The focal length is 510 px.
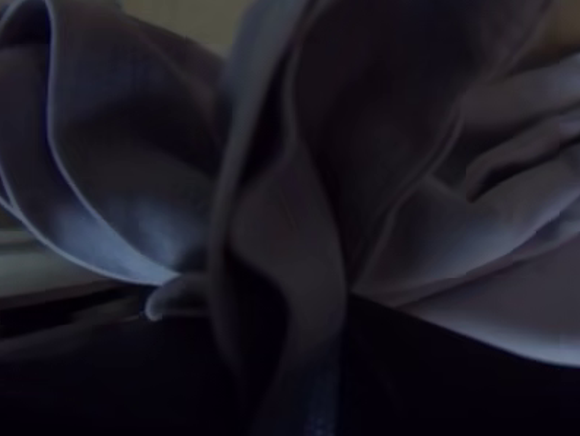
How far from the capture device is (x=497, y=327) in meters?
0.201

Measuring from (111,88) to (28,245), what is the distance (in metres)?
0.414

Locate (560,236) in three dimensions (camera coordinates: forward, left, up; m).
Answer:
(0.203, -0.120, -0.011)

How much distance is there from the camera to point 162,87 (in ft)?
0.322

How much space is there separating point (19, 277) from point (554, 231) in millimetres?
552

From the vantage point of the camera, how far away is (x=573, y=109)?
202 millimetres

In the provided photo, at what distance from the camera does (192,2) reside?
29.8 centimetres

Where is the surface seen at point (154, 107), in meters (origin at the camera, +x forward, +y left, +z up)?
(0.098, 0.028, 0.022)

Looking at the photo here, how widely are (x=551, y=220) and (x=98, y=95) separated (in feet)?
0.613

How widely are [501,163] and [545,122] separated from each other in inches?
1.24

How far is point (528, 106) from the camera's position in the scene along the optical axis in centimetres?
20.4

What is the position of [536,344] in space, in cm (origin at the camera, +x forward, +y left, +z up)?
(20.0, -10.8, -5.8)

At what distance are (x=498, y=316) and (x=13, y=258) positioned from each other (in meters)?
0.430

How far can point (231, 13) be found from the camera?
0.285 m

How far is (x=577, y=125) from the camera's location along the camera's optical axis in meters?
0.200

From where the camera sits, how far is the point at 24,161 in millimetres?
91

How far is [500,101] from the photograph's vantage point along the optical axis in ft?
0.667

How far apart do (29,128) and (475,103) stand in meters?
0.176
